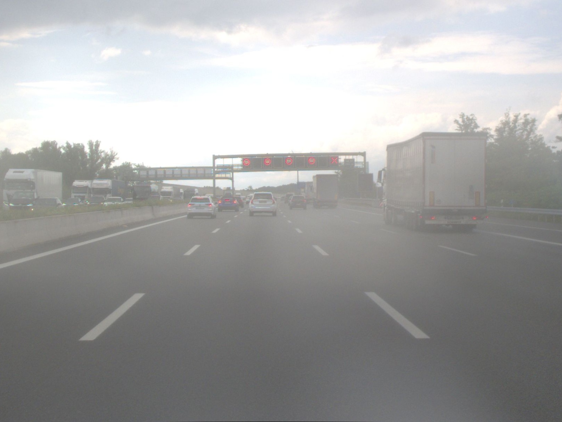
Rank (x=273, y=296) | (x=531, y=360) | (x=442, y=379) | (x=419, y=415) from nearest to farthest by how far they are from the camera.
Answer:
(x=419, y=415), (x=442, y=379), (x=531, y=360), (x=273, y=296)

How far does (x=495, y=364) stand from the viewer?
10.8 m

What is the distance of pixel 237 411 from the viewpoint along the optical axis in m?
8.36

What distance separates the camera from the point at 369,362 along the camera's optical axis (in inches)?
429

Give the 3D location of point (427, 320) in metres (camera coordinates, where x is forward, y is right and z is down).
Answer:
(14.43, 1.75, 1.31)

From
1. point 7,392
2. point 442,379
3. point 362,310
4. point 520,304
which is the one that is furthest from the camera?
point 520,304

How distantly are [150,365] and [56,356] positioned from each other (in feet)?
4.01

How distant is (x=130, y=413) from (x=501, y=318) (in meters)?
7.34

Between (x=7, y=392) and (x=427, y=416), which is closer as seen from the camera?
(x=427, y=416)

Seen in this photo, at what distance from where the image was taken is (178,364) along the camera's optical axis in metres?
10.7

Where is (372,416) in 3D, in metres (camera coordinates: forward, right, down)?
(8.10, 0.61, 1.37)

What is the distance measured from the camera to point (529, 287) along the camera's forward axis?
19629 mm

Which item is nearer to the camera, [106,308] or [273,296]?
[106,308]

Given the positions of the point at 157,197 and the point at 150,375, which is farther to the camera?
the point at 157,197

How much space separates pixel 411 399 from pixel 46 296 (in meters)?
10.3

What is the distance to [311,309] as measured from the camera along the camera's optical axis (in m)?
15.7

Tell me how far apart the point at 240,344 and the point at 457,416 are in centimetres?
416

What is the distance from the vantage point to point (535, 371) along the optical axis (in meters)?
10.4

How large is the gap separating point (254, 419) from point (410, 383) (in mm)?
2015

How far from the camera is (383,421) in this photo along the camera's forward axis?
8021 millimetres

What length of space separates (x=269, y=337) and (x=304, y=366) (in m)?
2.35

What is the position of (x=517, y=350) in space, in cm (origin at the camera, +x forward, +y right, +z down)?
(1179, 231, 135)

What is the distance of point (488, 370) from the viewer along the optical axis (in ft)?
33.9
